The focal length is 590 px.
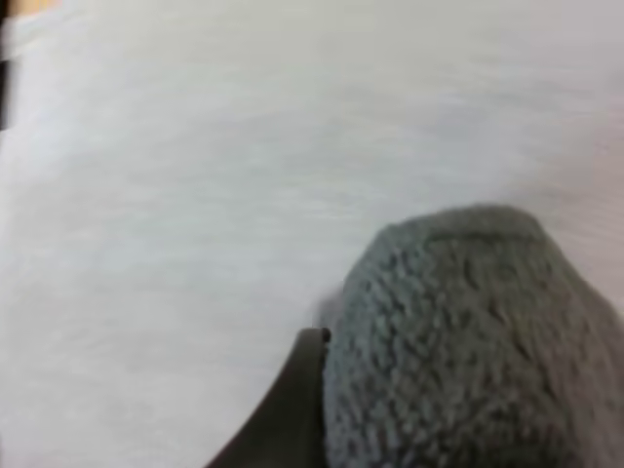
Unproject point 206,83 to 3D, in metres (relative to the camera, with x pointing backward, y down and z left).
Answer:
(-0.389, -0.104, 0.074)

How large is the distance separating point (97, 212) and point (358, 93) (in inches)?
9.51

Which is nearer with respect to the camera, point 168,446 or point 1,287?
point 168,446

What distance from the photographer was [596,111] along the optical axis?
0.240 m

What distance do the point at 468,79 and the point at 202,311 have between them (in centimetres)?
21.0

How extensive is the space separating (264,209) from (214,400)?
0.120 metres

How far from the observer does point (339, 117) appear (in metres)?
0.319

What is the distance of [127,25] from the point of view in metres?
0.451

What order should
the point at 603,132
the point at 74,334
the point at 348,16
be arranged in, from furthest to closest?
the point at 74,334 → the point at 348,16 → the point at 603,132

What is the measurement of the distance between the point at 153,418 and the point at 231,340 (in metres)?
0.089

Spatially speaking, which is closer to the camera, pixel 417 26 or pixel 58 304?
pixel 417 26

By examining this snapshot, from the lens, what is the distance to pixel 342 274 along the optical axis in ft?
1.019

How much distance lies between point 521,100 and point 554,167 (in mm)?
34

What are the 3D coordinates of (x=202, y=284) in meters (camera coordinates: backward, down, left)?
(-0.377, 0.026, 0.074)

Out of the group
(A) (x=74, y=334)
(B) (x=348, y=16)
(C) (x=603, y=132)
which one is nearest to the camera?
(C) (x=603, y=132)

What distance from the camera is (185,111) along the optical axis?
400 mm

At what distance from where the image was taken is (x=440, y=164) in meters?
0.281

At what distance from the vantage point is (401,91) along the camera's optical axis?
29.7cm

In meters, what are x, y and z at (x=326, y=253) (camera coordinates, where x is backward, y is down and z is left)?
(-0.318, 0.006, -0.004)

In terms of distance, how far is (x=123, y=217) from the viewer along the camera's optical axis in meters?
0.433

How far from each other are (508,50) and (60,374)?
0.397 meters

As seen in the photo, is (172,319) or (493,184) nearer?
(493,184)

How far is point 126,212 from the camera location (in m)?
0.432
